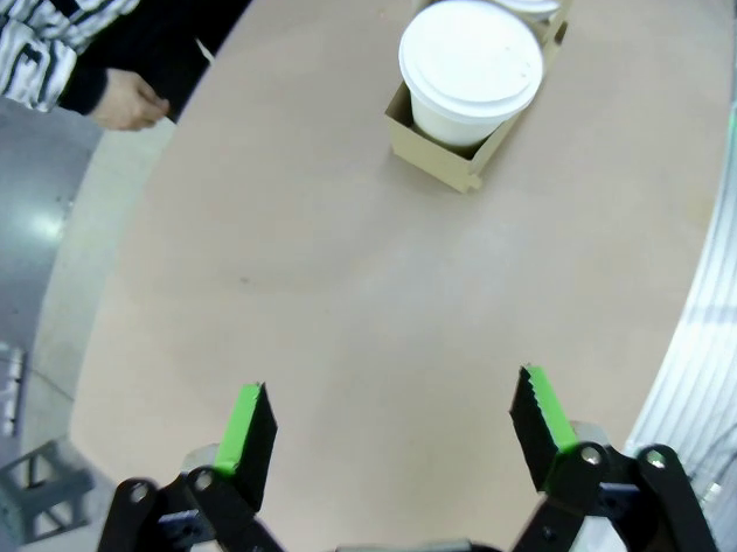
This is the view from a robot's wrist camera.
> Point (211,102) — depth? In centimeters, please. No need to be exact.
Approx. 45 centimeters.
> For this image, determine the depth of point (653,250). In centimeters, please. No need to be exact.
Approx. 37 centimeters.
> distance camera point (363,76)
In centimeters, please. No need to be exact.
Approx. 42 centimeters.
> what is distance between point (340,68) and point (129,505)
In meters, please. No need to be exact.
Approx. 0.45 meters.
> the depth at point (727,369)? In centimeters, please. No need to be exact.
Approx. 46 centimeters.
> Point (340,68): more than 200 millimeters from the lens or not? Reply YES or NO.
YES.
